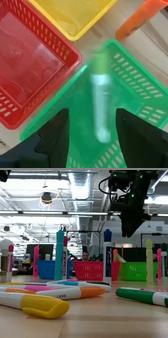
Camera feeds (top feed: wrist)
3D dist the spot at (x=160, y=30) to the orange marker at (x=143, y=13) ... 0.109 metres
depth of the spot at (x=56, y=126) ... 0.081 metres
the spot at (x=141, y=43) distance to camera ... 0.274 metres
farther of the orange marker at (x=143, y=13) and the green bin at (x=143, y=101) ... The green bin
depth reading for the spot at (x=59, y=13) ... 0.257 metres
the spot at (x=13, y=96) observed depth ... 0.247 metres
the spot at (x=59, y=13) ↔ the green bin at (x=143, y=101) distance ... 0.171 metres
